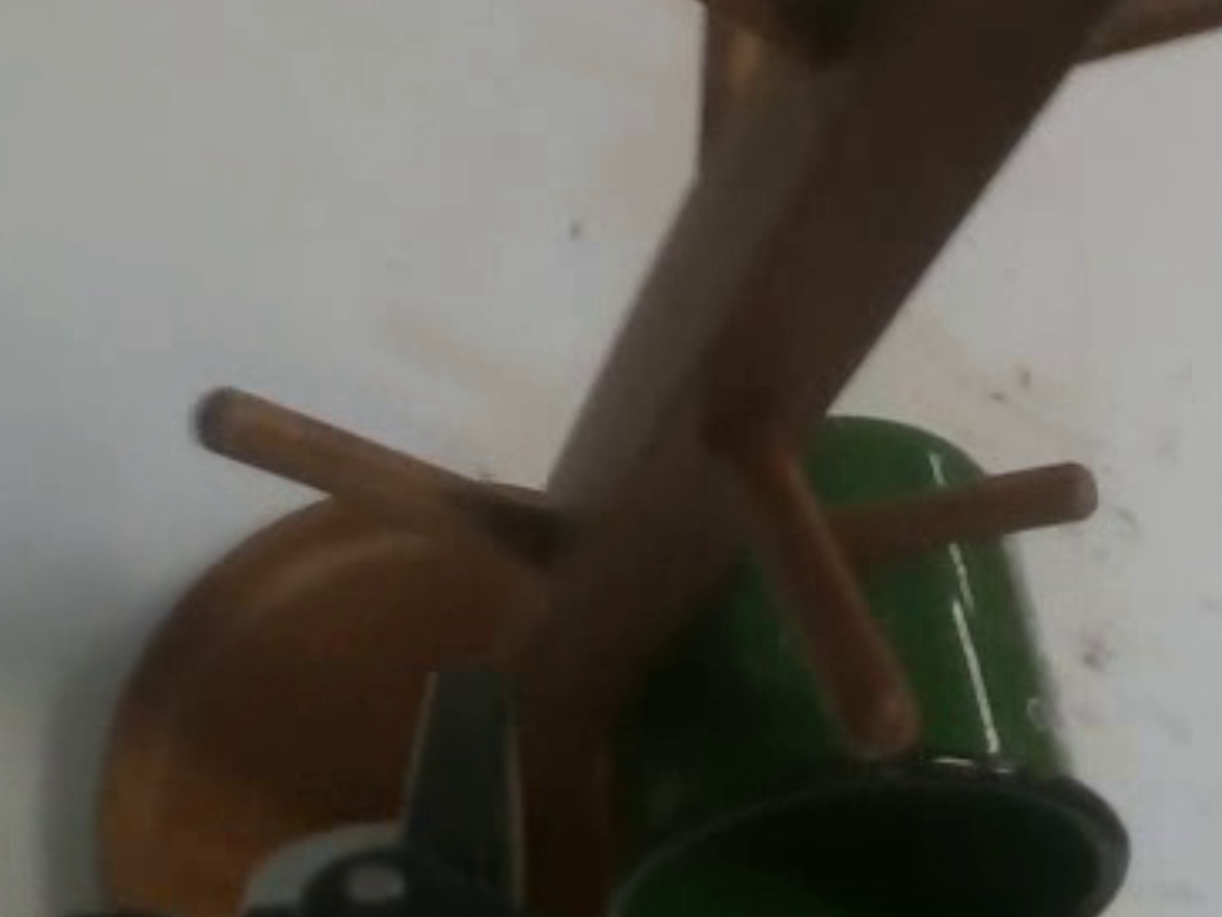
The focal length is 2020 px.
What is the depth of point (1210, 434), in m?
0.553
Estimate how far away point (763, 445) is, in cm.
27.0
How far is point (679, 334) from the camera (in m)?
0.266
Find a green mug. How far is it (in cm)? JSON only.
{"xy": [827, 878], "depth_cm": 37.3}
